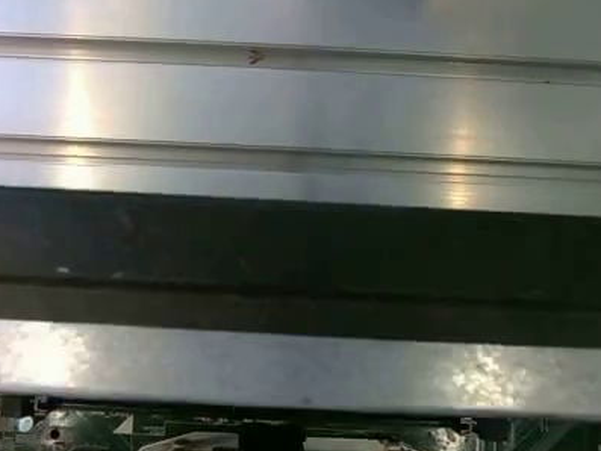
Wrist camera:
Distance of pixel (436, 24) from camera < 600 mm? Answer yes or no.

Yes.

Distance of pixel (255, 102) from camera < 380 mm? Answer yes or no.

Yes.

Distance of pixel (563, 179) from camera < 100 mm? Answer yes or no.

No.

Distance of pixel (171, 50) from camera < 400 mm? Answer yes or no.

Yes.

Distance of pixel (585, 206) from camera < 100 mm? Answer yes or no.

No.

Distance of pixel (333, 37) from camera < 100 mm? Answer yes or no.

No.

Straight-line distance, pixel (563, 179) to pixel (333, 37)?

Around 106 mm.

Could you estimate how far pixel (433, 439) is from the camera?

Around 206 mm.

